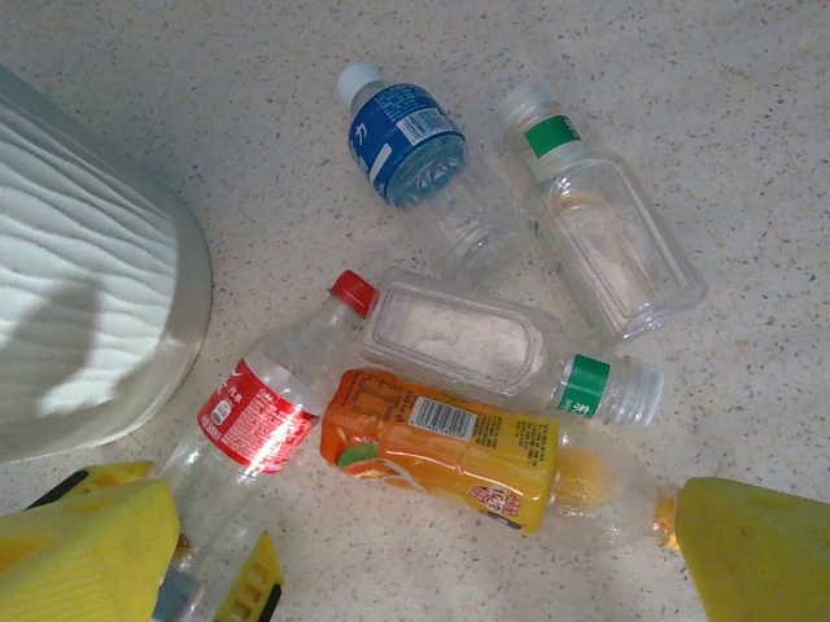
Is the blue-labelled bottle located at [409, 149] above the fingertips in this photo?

Yes.

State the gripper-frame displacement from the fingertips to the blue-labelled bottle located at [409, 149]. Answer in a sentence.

To bring the fingertips to the blue-labelled bottle located at [409, 149], the gripper must move 0.7 centimetres to the left, 2.9 centimetres up and 23.7 centimetres forward.

